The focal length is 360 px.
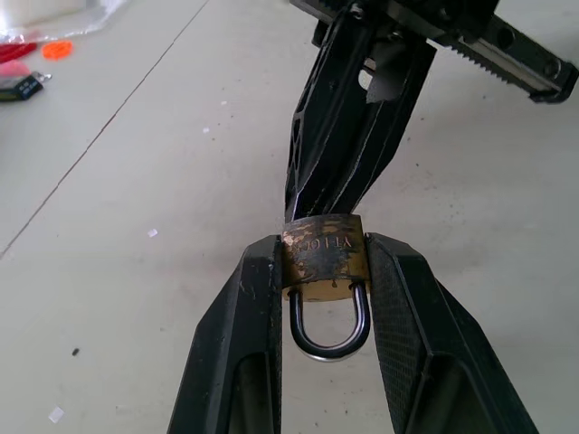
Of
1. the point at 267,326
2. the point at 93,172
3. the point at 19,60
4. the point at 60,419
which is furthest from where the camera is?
the point at 19,60

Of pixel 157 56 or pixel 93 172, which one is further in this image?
pixel 157 56

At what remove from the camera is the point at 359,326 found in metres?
0.08

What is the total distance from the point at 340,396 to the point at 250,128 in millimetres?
186

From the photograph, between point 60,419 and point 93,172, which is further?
point 93,172

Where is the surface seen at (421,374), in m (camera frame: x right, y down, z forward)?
(0.022, 0.027, 0.060)

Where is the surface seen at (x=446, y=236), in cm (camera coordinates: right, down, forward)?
(7.0, 0.8, 16.0)

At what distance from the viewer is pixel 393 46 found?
0.11 m

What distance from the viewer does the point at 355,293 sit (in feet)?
0.29

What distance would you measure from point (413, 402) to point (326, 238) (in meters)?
0.04

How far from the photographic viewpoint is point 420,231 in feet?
0.54

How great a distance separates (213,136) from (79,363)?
0.16 m

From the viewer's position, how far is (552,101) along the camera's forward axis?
0.383 ft

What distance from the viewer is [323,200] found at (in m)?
0.11

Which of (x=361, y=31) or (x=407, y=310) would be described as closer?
(x=407, y=310)

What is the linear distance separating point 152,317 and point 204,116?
0.17 m

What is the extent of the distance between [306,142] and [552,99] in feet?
0.28

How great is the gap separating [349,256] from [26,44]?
1.808ft

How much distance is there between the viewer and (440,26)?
97 millimetres

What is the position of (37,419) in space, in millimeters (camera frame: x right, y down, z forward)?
(-102, 82, 142)

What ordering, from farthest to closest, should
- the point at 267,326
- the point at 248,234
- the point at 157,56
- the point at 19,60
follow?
1. the point at 19,60
2. the point at 157,56
3. the point at 248,234
4. the point at 267,326

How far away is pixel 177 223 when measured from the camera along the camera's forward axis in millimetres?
203

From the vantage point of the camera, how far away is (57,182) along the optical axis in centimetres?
25.4
